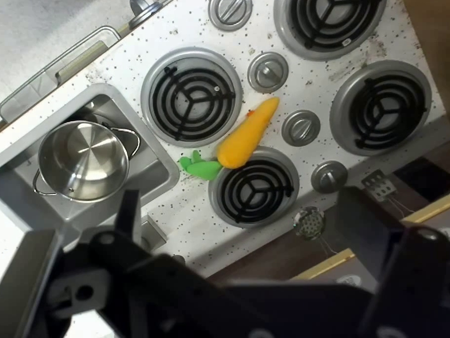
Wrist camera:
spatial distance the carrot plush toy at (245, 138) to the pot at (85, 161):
235 mm
